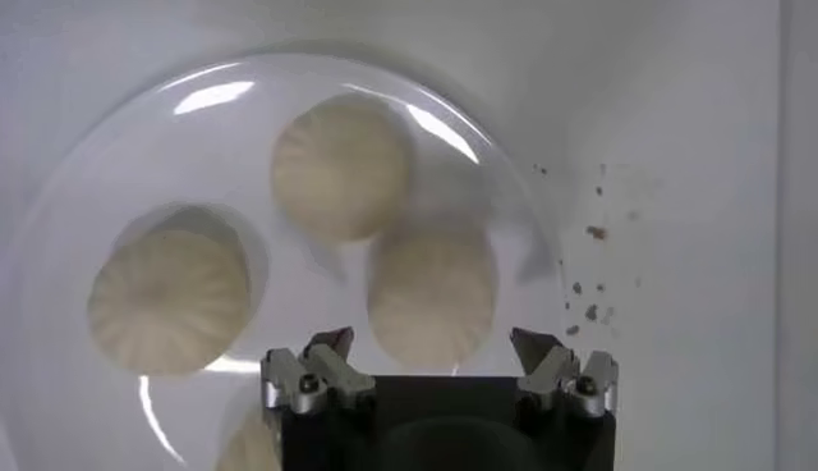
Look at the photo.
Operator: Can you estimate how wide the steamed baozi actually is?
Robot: 8.6 cm
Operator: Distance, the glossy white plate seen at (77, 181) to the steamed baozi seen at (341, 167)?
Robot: 14.7 cm
